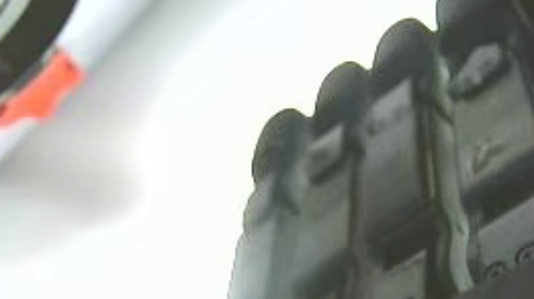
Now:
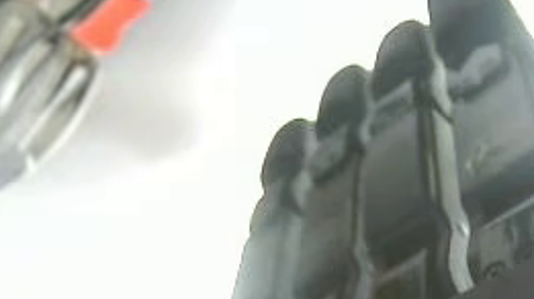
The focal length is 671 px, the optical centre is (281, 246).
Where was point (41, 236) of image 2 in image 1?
out of view
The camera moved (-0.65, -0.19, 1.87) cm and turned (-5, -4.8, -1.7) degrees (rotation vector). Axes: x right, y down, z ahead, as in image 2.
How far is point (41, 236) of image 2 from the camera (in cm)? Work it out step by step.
In image 1: out of view, so can't triangulate
Estimated depth ~ 49.0 cm
